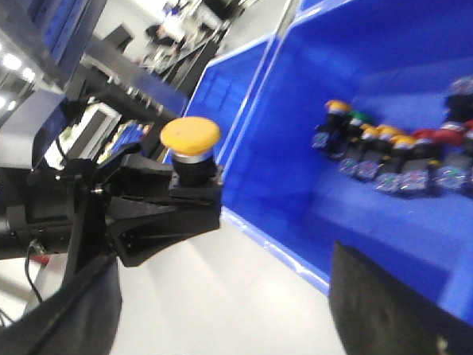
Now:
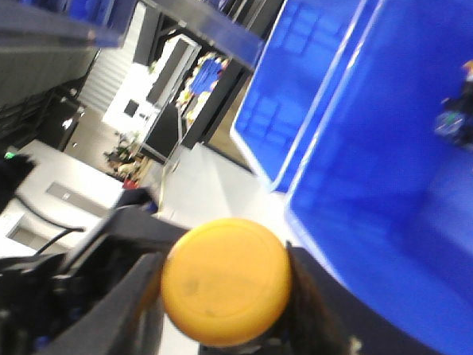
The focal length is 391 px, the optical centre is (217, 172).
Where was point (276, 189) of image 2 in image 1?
hidden
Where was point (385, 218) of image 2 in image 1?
[285, 213]
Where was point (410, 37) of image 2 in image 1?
[292, 85]
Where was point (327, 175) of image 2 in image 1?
[243, 179]
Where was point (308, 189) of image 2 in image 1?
[229, 187]
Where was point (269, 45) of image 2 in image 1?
[193, 101]
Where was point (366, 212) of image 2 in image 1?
[272, 209]
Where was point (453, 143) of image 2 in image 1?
[325, 156]
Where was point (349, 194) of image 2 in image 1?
[259, 194]
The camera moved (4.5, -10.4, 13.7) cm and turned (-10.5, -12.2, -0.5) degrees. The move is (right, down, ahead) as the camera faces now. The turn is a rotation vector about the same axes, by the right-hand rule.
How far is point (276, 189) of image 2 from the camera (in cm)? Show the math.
Same point in image 1: hidden, so can't triangulate
Depth by eye ~ 53.0 cm
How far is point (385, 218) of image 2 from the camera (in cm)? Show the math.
Same point in image 1: (285, 213)
Lens distortion: small
Without the rotation = (285, 213) rotated by (10.5, 12.2, 0.5) degrees = (375, 142)
Disparity in y = 142 - 218 = -76 px
Pixels from centre = 142 - 172 = -30 px
Depth = (focal length * move down - pixels from centre * move ahead) / disparity = (391 * (-10.4) - (-30) * 13.7) / (-76) = (-4066.4 - (-411)) / (-76) = -3655.4 / (-76) = 48.1 cm
